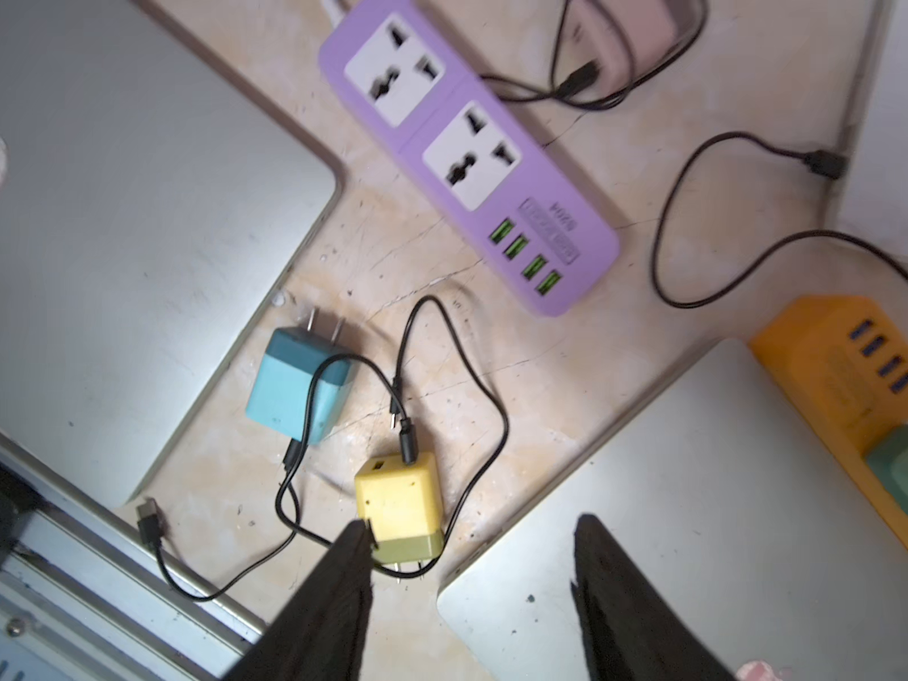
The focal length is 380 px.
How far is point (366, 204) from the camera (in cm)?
20.5
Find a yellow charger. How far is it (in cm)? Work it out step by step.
Pixel: (396, 501)
Edge pixels: (358, 514), (442, 503)
Span in pixels = sqrt((442 - 358)**2 + (514 - 503)**2) = 85 px
Physical span ~ 4.2 cm
Depth = focal length * physical span / span in pixels = 380 * 4.2 / 85 = 18.8 cm
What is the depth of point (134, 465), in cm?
20.5
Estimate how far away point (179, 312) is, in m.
0.199
